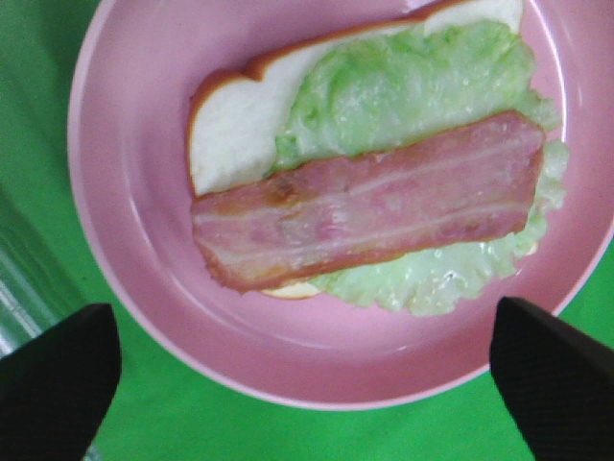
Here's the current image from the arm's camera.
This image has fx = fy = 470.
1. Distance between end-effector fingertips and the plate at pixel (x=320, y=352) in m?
0.10 m
